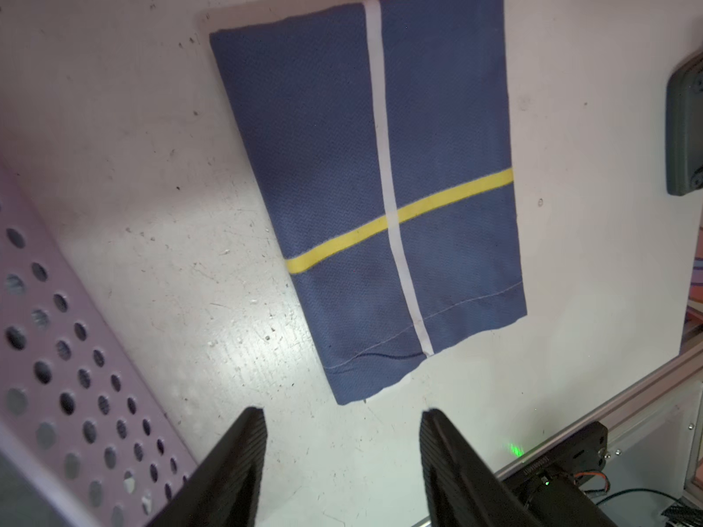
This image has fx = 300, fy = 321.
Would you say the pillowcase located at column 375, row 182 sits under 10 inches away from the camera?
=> yes
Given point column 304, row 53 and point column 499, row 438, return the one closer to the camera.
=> point column 304, row 53
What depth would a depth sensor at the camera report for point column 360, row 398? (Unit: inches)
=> 8.4 inches
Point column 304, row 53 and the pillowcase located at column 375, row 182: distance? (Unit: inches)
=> 2.8 inches
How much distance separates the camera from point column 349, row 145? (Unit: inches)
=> 6.5 inches
